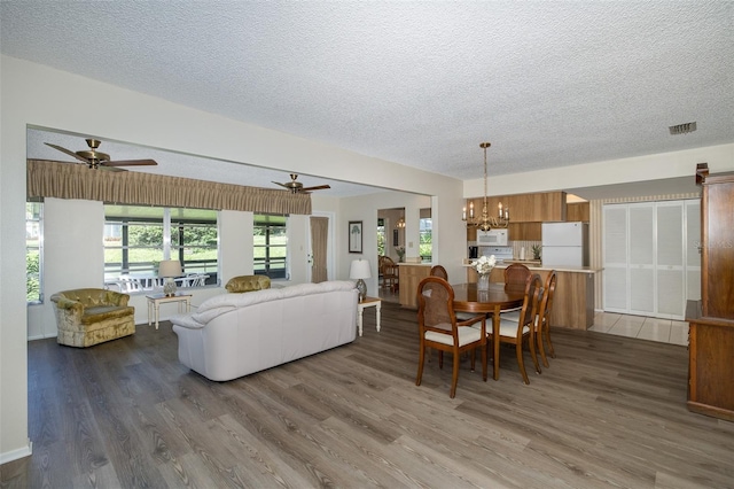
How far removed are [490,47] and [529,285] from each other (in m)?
2.20

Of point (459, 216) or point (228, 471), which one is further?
point (459, 216)

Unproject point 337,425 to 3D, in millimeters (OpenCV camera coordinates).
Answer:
(-216, 1333, 2504)

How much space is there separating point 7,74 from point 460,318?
421 cm

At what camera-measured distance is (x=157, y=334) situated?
513 centimetres

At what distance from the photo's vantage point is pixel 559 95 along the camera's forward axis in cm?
274

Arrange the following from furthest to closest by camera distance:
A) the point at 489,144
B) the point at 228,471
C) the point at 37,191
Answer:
the point at 37,191, the point at 489,144, the point at 228,471

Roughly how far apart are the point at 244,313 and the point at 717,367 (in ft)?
13.0

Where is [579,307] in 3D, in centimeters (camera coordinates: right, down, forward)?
(324, 95, 516)

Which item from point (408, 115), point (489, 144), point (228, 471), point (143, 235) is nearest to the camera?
point (228, 471)

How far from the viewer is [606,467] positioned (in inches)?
79.0

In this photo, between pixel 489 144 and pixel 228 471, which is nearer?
pixel 228 471

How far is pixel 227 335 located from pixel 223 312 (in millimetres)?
223

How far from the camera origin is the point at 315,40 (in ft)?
6.42

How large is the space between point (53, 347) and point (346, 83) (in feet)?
17.0

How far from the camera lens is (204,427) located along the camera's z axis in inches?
97.7

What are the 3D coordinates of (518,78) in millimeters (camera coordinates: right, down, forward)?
(1090, -1189, 2434)

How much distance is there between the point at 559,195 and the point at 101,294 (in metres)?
7.52

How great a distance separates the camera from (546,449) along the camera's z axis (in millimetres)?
2186

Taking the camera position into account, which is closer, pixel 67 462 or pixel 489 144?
pixel 67 462

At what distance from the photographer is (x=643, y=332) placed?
16.5 feet

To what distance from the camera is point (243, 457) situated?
7.02ft

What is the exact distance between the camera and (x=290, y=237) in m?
8.05
